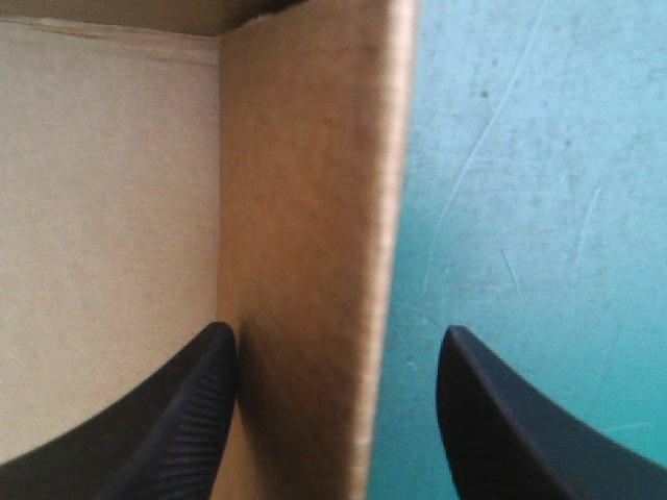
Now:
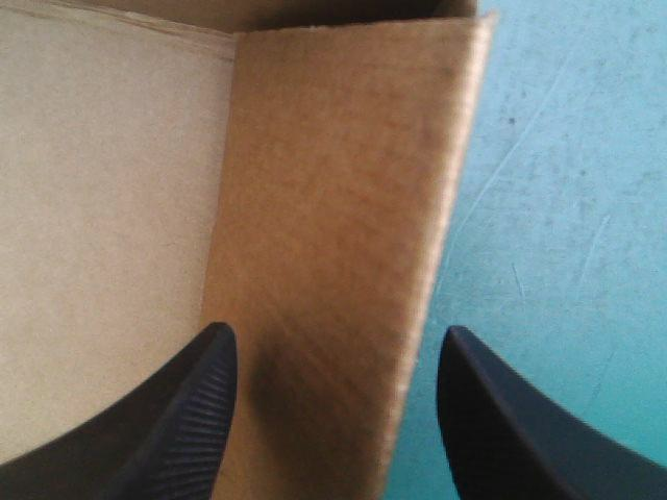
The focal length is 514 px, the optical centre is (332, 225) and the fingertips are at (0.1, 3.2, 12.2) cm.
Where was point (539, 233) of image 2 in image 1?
[526, 214]
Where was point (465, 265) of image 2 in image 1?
[451, 256]
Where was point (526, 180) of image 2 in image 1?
[507, 158]
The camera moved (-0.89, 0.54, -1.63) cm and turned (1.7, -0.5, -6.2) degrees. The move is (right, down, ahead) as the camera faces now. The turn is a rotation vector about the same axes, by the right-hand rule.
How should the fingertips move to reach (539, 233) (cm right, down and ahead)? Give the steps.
Same point in image 1: (526, 214)
Lens distortion: small
Corrected for the turn = (526, 214) rotated by (-1.7, 0.5, 6.2) degrees = (530, 251)
Parallax in y = 251 - 233 = 18 px
Pixels from centre = 251 - 225 = 26 px
Depth = (focal length * move down - pixels from centre * move ahead) / parallax = (514 * 0.54 - 26 * (-1.63)) / 18 = (277.56 - (-42.38)) / 18 = 319.94 / 18 = 17.8 cm
Right of the camera = (x - centre x) * depth / focal length = (539 - 332) * 17.8 / 514 = 7.2 cm
Down from the camera = (y - centre y) * depth / focal length = (233 - 225) * 17.8 / 514 = 0.3 cm
Offset = (right, down, depth) - fingertips = (7.2, 0.3, 17.8) - (0.1, 3.2, 12.2) = (7.1, -2.9, 5.6) cm
Between the fingers? no
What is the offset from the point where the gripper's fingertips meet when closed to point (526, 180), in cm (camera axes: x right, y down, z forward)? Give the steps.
Same point in image 1: (507, 158)
Lens distortion: small
Corrected for the turn = (507, 158) rotated by (-1.7, 0.5, 6.2) degrees = (517, 193)
Parallax in y = 193 - 180 = 13 px
Pixels from centre = 193 - 225 = -32 px
Depth = (focal length * move down - pixels from centre * move ahead) / parallax = (514 * 0.54 - (-32) * (-1.63)) / 13 = (277.56 - 52.16) / 13 = 225.4 / 13 = 17.3 cm
Right of the camera = (x - centre x) * depth / focal length = (526 - 332) * 17.3 / 514 = 6.5 cm
Down from the camera = (y - centre y) * depth / focal length = (180 - 225) * 17.3 / 514 = -1.5 cm
Offset = (right, down, depth) - fingertips = (6.5, -1.5, 17.3) - (0.1, 3.2, 12.2) = (6.4, -4.7, 5.1) cm
Between the fingers? no
